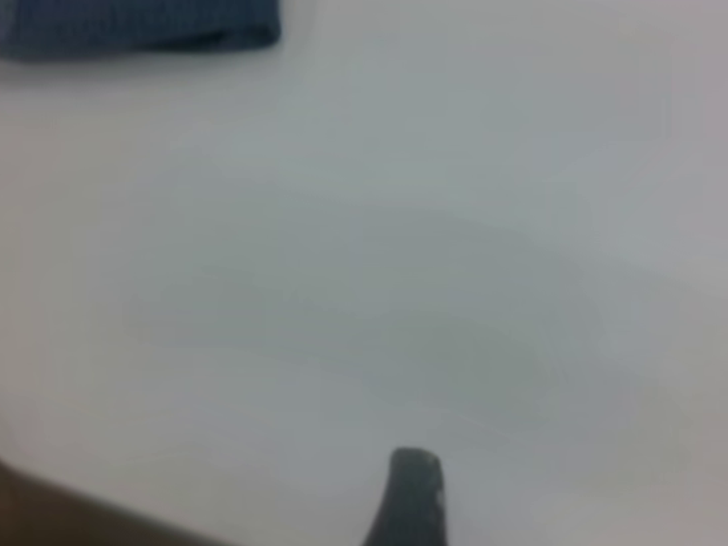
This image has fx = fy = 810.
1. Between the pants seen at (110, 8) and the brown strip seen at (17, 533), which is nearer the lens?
brown strip
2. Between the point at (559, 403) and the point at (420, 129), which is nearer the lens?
point at (559, 403)
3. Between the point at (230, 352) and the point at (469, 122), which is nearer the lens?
point at (230, 352)
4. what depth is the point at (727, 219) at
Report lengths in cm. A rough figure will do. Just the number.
47
